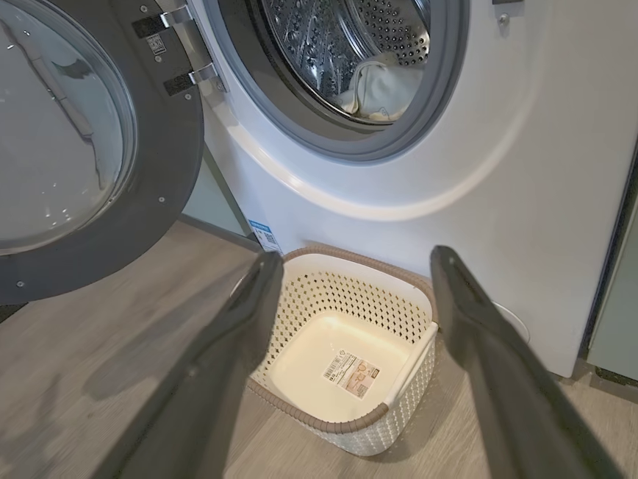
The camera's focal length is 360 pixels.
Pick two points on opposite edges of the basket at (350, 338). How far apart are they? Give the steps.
Physical size ≈ 24.3 cm
Edges: (322, 437), (374, 260)
Apparent size = √((374 − 322)² + (437 − 260)²) = 184 px
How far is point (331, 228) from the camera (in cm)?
56.1
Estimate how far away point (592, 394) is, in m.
0.47
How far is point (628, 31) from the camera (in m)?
0.21
